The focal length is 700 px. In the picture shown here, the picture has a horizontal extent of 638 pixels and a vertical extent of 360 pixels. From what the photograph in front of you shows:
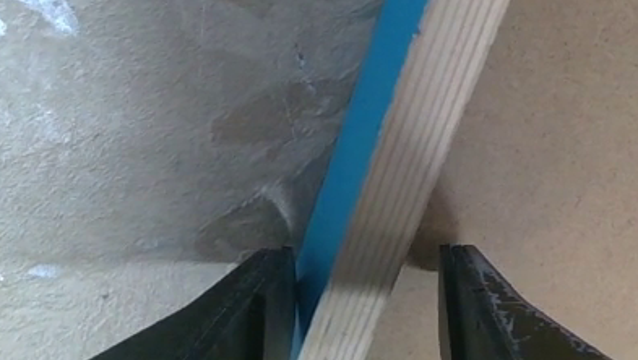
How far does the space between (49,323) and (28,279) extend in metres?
0.012

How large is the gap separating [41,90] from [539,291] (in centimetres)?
11.6

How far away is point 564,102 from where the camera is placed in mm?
141

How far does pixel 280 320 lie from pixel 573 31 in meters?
0.080

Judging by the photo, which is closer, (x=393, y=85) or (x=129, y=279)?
(x=393, y=85)

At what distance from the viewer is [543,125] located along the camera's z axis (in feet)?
0.470

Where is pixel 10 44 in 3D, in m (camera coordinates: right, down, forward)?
(-0.052, -0.023, 0.125)

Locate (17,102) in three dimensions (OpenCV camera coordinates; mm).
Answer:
(-53, -14, 130)

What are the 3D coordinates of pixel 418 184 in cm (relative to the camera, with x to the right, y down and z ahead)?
(1.9, 0.1, 13.3)

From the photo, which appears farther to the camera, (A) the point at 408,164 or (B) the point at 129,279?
(B) the point at 129,279

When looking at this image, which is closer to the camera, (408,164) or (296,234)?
(408,164)

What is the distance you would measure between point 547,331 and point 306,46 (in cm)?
7.0

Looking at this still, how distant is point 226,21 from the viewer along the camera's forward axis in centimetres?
12.8

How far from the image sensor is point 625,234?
0.529 ft

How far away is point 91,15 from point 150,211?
4.1 cm

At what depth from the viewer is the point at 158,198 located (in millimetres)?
145

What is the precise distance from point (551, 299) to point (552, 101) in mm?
53

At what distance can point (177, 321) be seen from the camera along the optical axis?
0.102m

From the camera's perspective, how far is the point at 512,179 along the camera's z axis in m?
0.148

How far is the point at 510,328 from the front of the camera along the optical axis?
9.5cm

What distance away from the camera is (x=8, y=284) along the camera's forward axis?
0.149 meters
